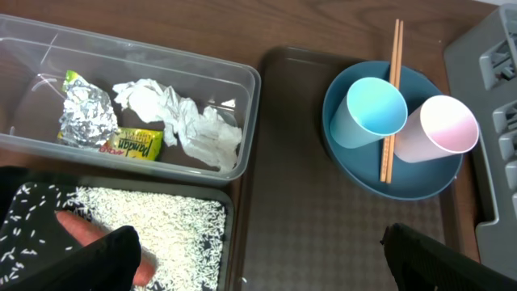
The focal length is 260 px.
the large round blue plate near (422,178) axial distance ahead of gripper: 23.4 cm.
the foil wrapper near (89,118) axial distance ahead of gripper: 23.7 cm.
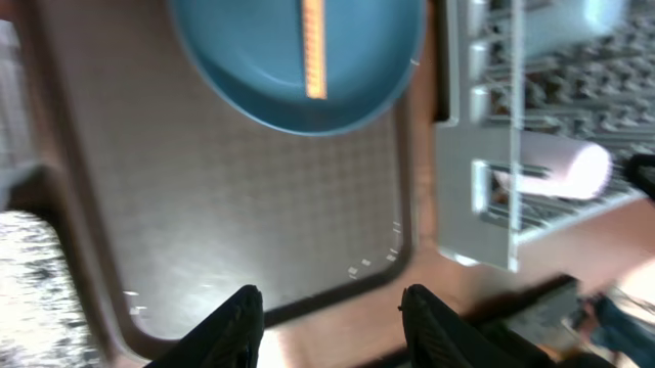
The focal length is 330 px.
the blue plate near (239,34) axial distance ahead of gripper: 22.6 cm.
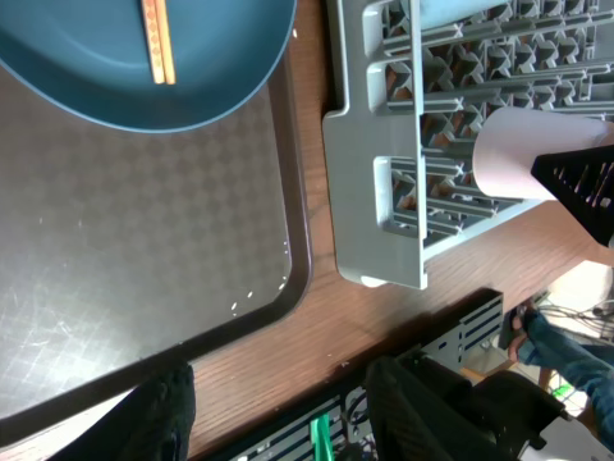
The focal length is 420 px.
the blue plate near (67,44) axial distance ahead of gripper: 20.4 cm.
